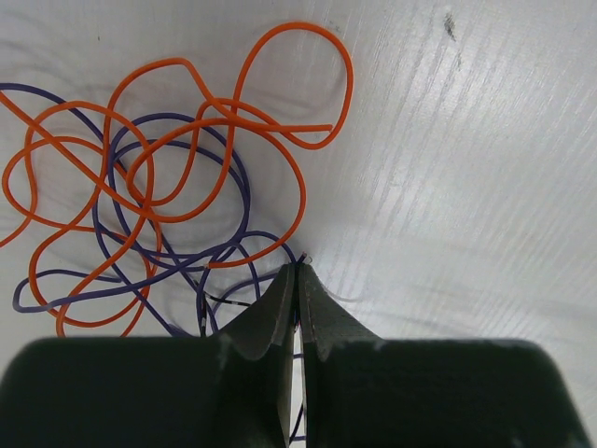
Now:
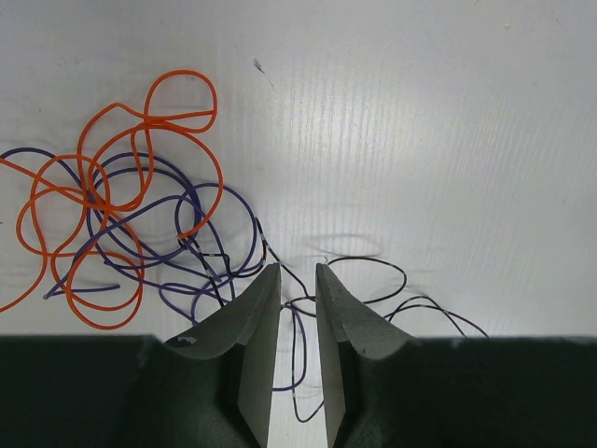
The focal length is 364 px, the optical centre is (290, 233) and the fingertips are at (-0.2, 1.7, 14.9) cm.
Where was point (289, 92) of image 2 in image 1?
[482, 80]
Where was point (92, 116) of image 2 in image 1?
[143, 64]
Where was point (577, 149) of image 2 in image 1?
out of view
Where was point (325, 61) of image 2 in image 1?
[563, 36]
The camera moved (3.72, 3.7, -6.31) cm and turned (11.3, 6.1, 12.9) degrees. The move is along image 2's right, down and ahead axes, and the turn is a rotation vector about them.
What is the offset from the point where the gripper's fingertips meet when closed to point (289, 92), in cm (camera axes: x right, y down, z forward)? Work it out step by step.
In image 1: (482, 80)
Lens distortion: small
Without the rotation = (482, 80) rotated by (-11.3, -6.1, -12.9) degrees = (398, 133)
Shift in x = 398 - 289 = 109 px
Pixels from centre = 398 - 290 = 108 px
Depth = (focal length · move right - pixels from centre · move ahead) / shift = (364 · 3.72 - 108 · (-6.31)) / 109 = (1354.08 - (-681.48)) / 109 = 2035.56 / 109 = 18.7 cm
Right of the camera = (x - centre x) · depth / focal length = (289 - 290) · 18.7 / 364 = -0.1 cm
Down from the camera = (y - centre y) · depth / focal length = (92 - 233) · 18.7 / 364 = -7.2 cm
Offset = (right, down, depth) - fingertips = (-0.1, -7.2, 18.7) - (-0.2, 1.7, 14.9) = (0.1, -8.9, 3.8) cm
Is that point where the fingertips would close? no
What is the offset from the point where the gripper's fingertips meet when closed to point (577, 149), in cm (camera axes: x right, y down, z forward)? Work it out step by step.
In image 1: out of view, so can't triangulate
Depth by eye ≈ 21.9 cm
Right of the camera ≈ 18.1 cm
Down from the camera ≈ -5.3 cm
Offset = (right, down, depth) - fingertips = (18.1, -5.3, 21.9) - (-0.2, 1.7, 14.9) = (18.3, -7.0, 7.0) cm
Is that point where the fingertips would close? no
